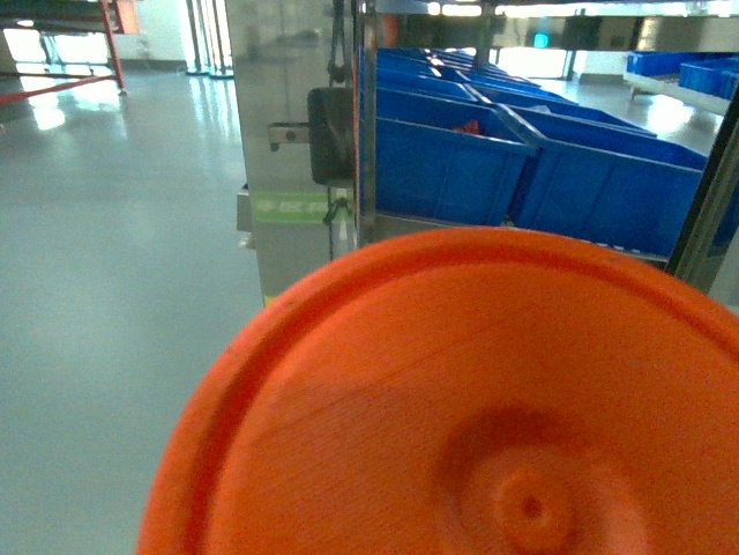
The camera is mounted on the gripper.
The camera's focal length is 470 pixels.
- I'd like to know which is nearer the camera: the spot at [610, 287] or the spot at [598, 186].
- the spot at [610, 287]
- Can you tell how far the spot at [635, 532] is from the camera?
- 3.2 in
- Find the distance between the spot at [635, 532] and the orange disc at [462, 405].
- 1.5 in
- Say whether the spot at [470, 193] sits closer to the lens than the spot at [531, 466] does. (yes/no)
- no
